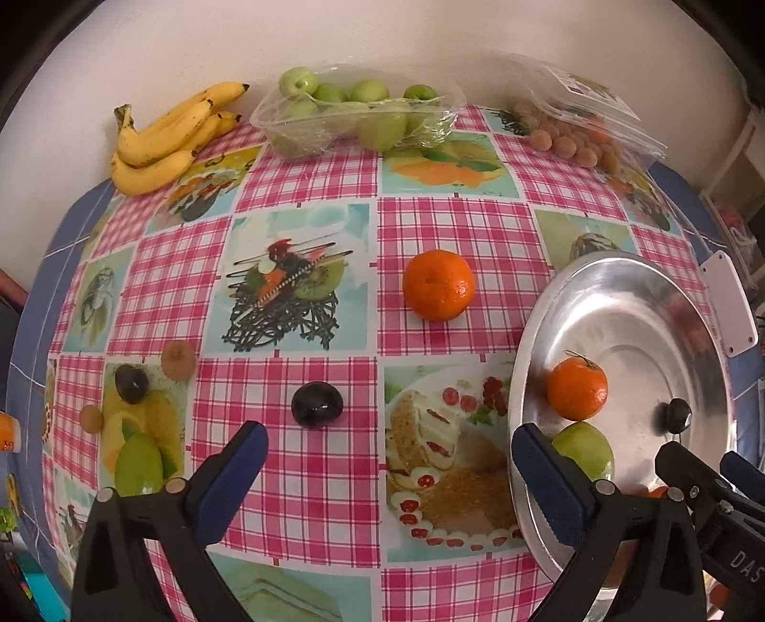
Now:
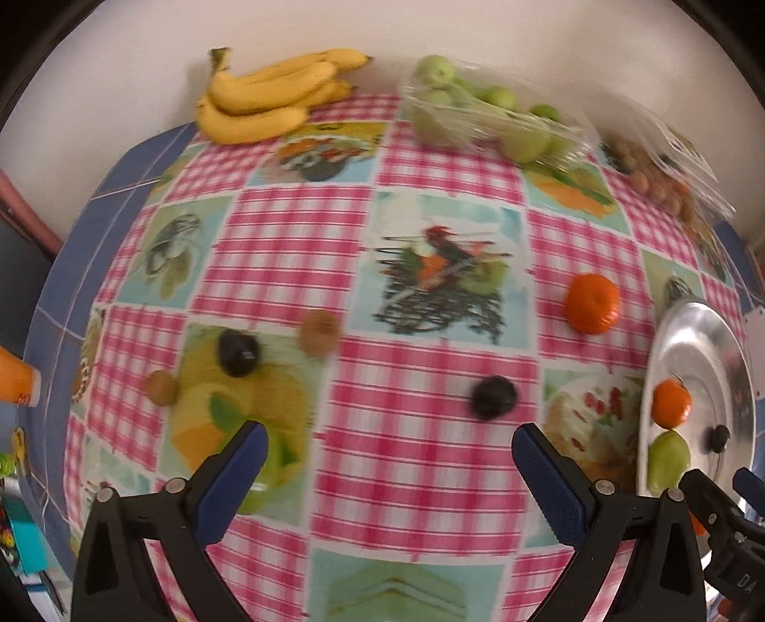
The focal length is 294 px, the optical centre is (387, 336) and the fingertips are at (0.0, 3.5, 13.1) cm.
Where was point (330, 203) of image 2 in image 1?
[197, 240]
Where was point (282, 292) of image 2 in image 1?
[161, 328]
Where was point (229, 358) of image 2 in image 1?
[124, 389]
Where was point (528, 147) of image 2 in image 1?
[379, 133]
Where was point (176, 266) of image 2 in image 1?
[98, 315]
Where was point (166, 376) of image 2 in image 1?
[95, 409]
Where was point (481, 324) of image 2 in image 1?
[312, 330]
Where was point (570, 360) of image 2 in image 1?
[417, 354]
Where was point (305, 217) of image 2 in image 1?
[179, 257]
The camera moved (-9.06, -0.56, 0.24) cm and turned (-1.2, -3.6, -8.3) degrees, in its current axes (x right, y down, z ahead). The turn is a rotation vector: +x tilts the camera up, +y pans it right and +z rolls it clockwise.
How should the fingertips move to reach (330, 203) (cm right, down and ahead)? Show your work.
Same point in image 1: (197, 240)
Lens distortion: too large to triangulate
Estimated depth ≈ 20.9 cm
Right of the camera ≈ -4.4 cm
Down from the camera ≈ -10.3 cm
Offset = (right, down, depth) - fingertips = (-4.4, -10.3, 20.9) - (0.0, 3.5, 13.1) = (-4.4, -13.8, 7.8) cm
If I closed now, would that point be between the fingertips? no
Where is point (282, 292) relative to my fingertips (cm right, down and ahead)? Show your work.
Same point in image 1: (161, 328)
Lens distortion: too large to triangulate
Estimated depth ≈ 18.7 cm
Right of the camera ≈ -7.0 cm
Down from the camera ≈ -3.0 cm
Offset = (right, down, depth) - fingertips = (-7.0, -3.0, 18.7) - (0.0, 3.5, 13.1) = (-7.0, -6.5, 5.6) cm
If I closed now, would that point be between the fingertips? no
